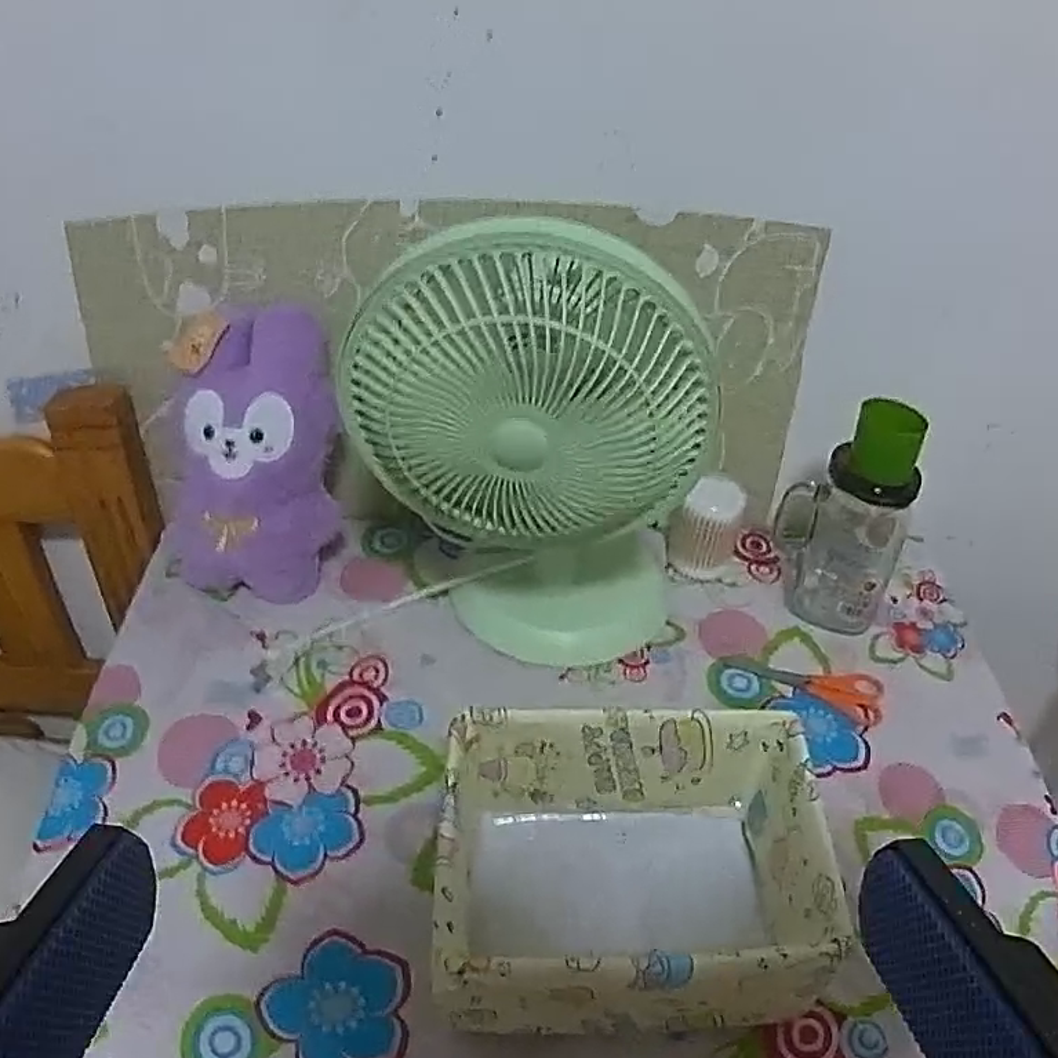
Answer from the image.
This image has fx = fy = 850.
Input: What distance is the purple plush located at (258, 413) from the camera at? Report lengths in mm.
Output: Looking through the camera, the purple plush located at (258, 413) is about 596 millimeters away.
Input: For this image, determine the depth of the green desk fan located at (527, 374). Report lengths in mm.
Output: Along the camera's viewing axis, the green desk fan located at (527, 374) is 418 millimeters out.
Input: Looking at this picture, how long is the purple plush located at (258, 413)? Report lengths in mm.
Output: A ruler laid along the purple plush located at (258, 413) would read about 222 millimeters.
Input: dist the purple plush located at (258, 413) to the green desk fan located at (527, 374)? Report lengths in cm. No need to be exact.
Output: A string stretched from the purple plush located at (258, 413) to the green desk fan located at (527, 374) would measure 26 centimeters.
